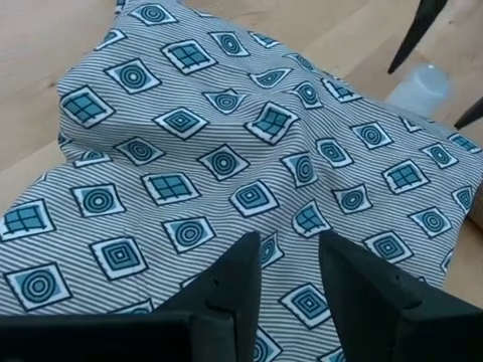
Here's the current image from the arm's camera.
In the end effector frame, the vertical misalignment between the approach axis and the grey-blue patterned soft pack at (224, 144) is 2 centimetres up.
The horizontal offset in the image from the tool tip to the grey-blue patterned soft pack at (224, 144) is 3 centimetres to the left.
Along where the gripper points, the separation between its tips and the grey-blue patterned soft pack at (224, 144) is 5 centimetres.
